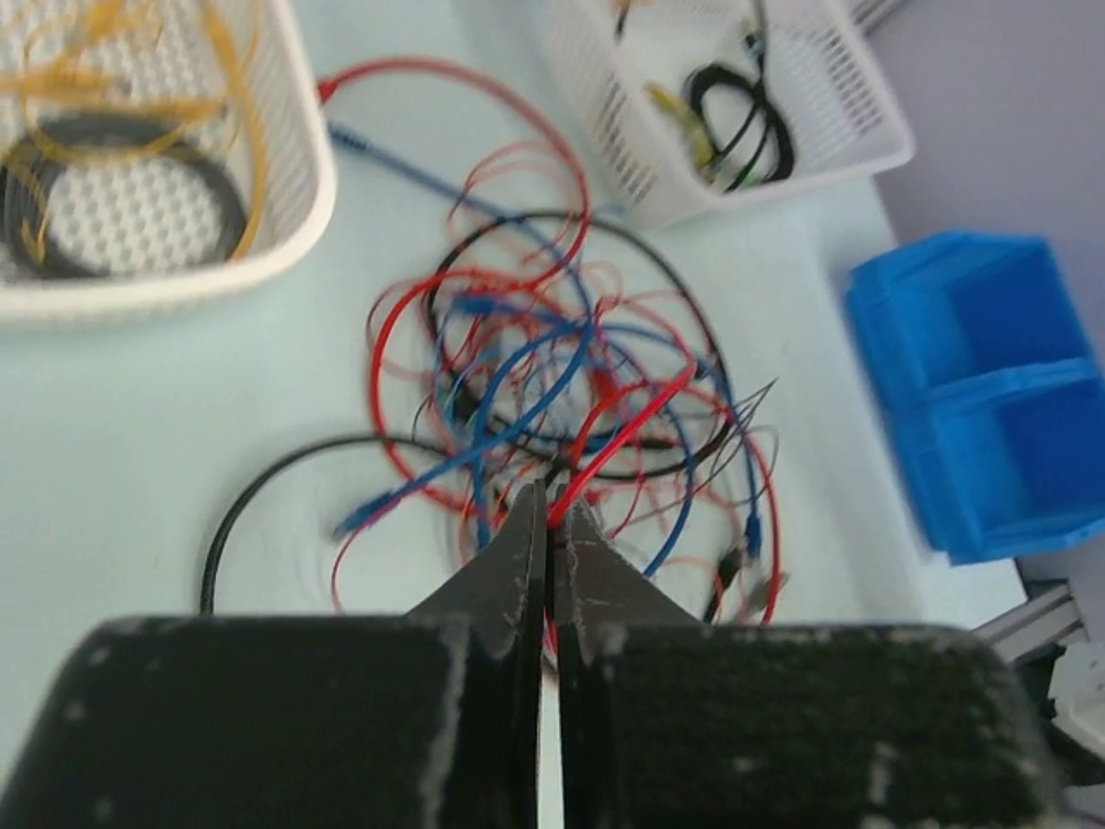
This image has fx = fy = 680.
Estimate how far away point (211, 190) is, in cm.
40.8
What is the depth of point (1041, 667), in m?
0.496
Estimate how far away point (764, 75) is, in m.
0.698
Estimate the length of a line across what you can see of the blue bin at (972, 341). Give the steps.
Actual size ~ 30.2 cm
Edge pixels: (936, 236), (1047, 549)
Size in pixels = sqrt((1047 - 936)**2 + (549 - 236)**2) = 332 px
